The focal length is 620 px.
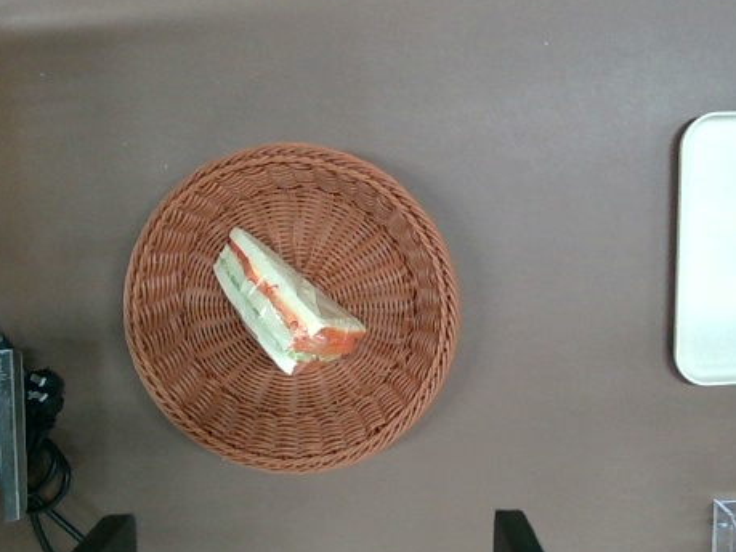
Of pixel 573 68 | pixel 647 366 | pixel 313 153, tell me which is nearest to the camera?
pixel 313 153

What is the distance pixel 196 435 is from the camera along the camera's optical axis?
56.6 centimetres

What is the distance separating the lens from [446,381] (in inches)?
24.03

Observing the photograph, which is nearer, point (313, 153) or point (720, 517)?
point (313, 153)

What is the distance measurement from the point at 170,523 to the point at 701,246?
1.948 feet

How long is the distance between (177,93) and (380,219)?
0.718 feet

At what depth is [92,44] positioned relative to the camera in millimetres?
572

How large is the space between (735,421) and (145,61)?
67.1 centimetres

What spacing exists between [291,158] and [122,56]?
7.58 inches

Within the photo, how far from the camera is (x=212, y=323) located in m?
0.591

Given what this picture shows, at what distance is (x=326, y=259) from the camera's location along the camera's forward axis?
0.578 m

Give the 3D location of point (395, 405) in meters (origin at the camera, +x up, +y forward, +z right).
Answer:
(-0.118, 0.572, 0.025)

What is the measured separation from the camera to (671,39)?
0.560 metres

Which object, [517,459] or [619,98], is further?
[517,459]

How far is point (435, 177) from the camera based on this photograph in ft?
1.912

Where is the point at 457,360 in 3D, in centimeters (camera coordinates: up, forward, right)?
(-8.2, 60.7, 8.8)

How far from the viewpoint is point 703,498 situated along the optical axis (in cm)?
62.3

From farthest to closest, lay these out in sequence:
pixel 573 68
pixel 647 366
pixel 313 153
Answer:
pixel 647 366, pixel 573 68, pixel 313 153

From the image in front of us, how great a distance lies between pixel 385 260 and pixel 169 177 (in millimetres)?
216

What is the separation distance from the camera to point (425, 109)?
57.4 cm

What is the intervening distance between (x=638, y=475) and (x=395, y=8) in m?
0.517

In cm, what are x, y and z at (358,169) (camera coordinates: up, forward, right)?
(9.0, 52.8, -0.8)

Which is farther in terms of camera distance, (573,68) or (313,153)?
(573,68)
